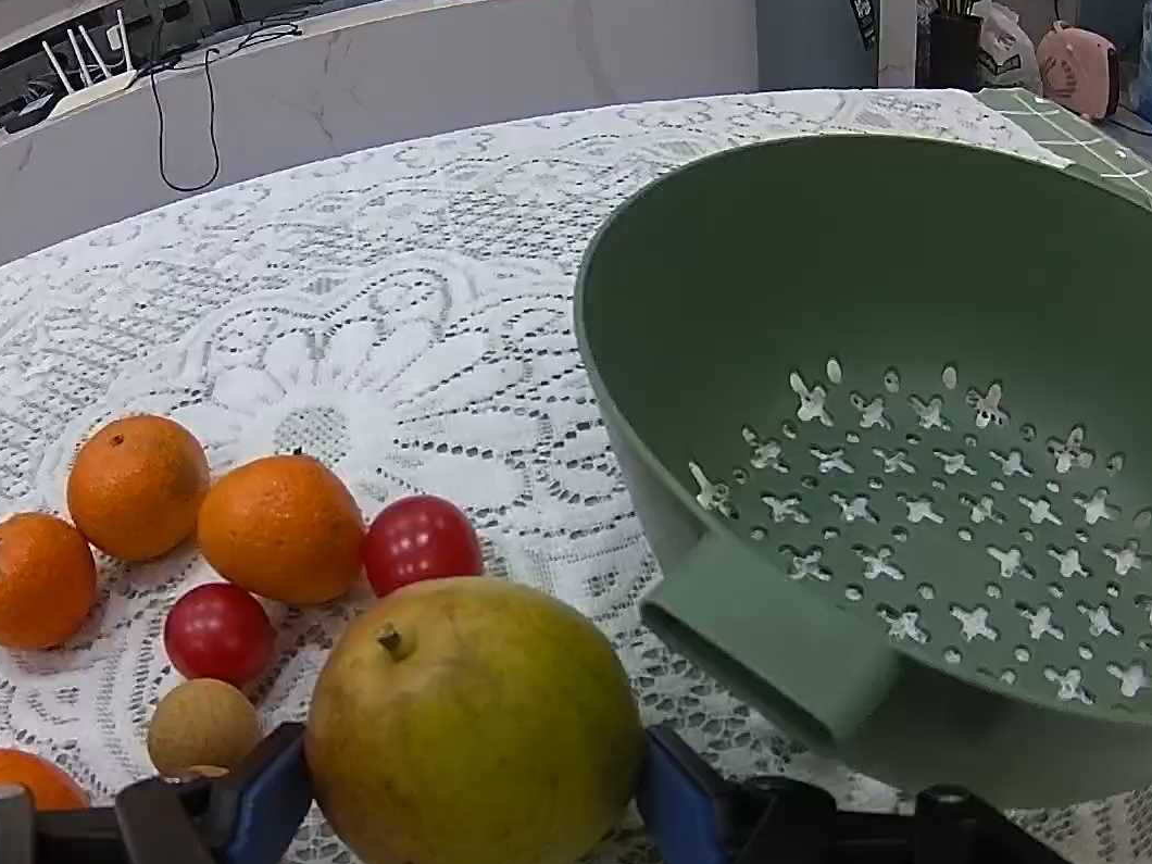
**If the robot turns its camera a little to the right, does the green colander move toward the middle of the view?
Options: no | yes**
yes

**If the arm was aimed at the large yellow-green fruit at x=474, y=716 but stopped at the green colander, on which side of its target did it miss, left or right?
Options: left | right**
right

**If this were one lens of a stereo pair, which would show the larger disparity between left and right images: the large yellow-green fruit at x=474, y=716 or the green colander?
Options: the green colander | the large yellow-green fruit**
the large yellow-green fruit

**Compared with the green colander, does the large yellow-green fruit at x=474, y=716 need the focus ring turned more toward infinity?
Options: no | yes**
no

